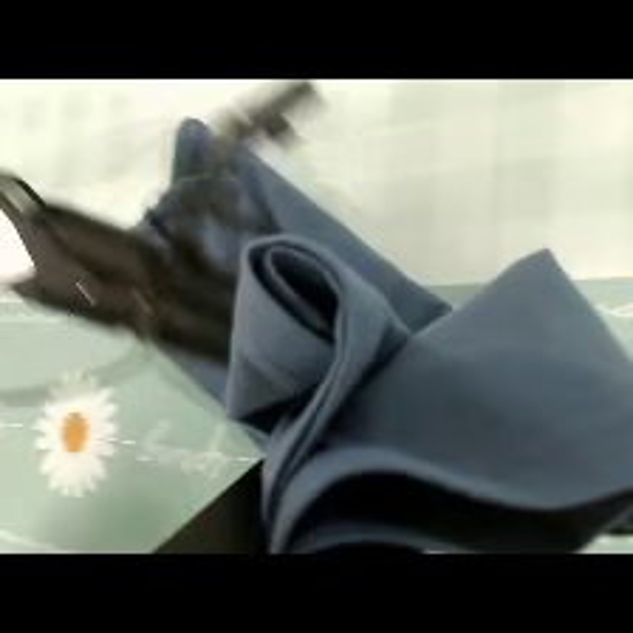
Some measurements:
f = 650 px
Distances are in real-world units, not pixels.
What's the as-the-crow-flies distance from pixel 97,170 to pixel 105,363? Reply in plain English. Answer: Around 196 millimetres.
what is distance between pixel 439,122 and pixel 586,264
Reply in plain English. Answer: My estimate is 145 millimetres.
When you look at this picture and think about how far things are from the camera, which would you say is nearer, pixel 105,363 or pixel 439,122? Reply in plain English. Answer: The nearer one is pixel 439,122.
What's the distance from my viewpoint to pixel 105,385? Reply in plain English. Answer: Pixel 105,385 sits about 599 millimetres away.
how far apart pixel 105,385 and pixel 122,139
Reply in plain English. Answer: Estimated: 239 millimetres.
